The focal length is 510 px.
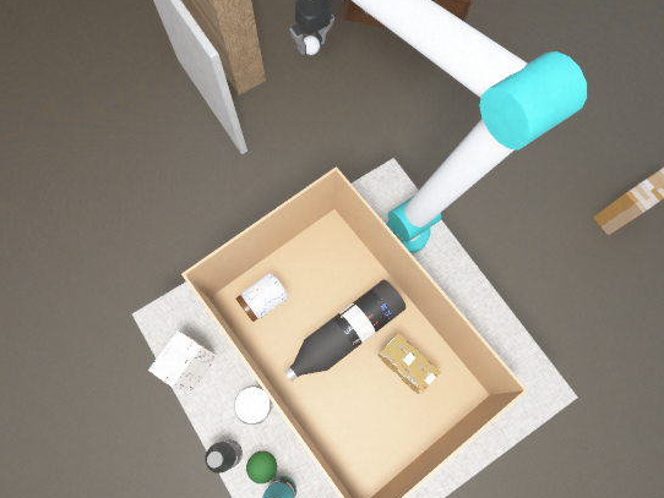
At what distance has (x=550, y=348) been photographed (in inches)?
82.68

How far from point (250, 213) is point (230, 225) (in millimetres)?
102

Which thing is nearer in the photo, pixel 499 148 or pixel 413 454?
pixel 499 148

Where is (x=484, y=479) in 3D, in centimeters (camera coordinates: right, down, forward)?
(58.5, 88.4, 194.0)

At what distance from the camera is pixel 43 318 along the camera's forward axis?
211.8cm

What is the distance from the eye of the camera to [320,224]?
1.306 m

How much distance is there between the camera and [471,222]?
2.273 meters

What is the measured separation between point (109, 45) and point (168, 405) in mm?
1780

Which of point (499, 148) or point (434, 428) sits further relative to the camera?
point (434, 428)

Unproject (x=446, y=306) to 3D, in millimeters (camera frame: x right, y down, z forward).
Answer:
(237, 119, 1051)

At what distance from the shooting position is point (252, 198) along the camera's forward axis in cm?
229.9

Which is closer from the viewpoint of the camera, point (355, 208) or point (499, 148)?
point (499, 148)

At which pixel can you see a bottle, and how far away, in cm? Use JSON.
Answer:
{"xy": [223, 455], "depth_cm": 100.4}

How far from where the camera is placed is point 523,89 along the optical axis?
59.0cm

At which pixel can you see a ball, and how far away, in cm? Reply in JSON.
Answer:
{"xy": [261, 466], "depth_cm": 106.5}

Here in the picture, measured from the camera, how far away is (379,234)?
1.135 meters

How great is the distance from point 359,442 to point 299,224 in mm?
526

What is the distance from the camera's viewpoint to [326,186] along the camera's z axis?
1.156 m

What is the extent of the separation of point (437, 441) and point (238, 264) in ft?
1.982
